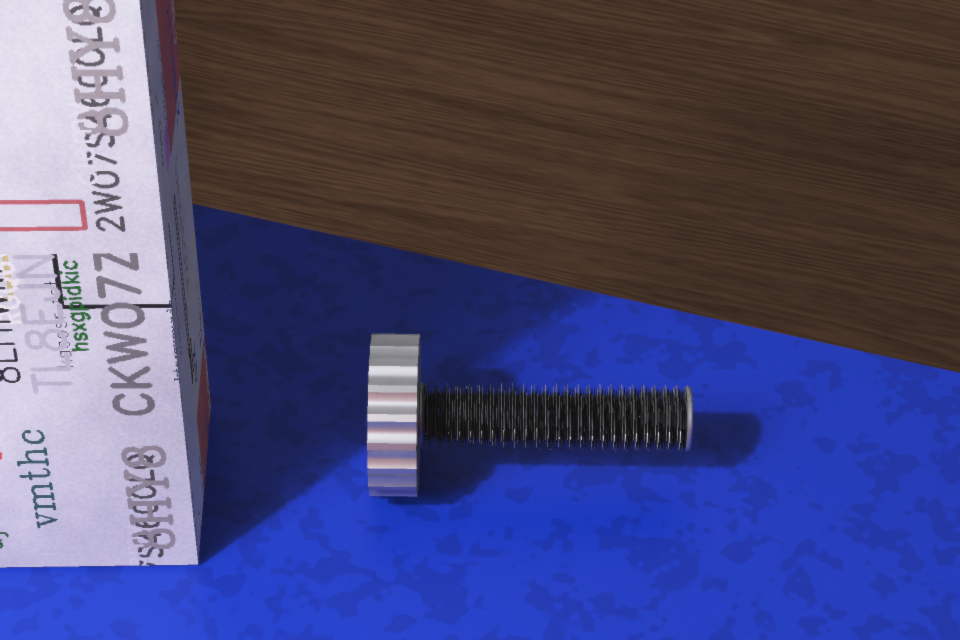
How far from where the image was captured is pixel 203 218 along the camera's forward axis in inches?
25.47

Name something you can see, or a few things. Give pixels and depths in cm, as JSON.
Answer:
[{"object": "bolt", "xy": [499, 416], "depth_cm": 56.0}]

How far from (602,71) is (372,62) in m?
0.20

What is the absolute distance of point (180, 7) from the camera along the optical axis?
2.15 metres

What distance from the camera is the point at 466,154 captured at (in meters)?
2.00

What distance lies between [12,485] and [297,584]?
68 millimetres

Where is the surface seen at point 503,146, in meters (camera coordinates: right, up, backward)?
(0.020, 0.145, -2.006)

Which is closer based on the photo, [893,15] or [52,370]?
[52,370]

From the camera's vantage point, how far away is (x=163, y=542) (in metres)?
0.55

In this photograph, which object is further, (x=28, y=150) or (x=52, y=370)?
(x=52, y=370)

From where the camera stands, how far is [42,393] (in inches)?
20.32

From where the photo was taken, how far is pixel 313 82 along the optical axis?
2.07 meters

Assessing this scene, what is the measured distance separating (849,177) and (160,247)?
60.58 inches

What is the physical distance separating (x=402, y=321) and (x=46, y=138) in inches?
6.50

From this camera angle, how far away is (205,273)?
0.63m

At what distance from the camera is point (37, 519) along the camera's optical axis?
54.2cm

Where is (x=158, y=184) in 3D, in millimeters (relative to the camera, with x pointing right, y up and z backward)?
(-64, 27, -478)

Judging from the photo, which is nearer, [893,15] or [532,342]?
[532,342]
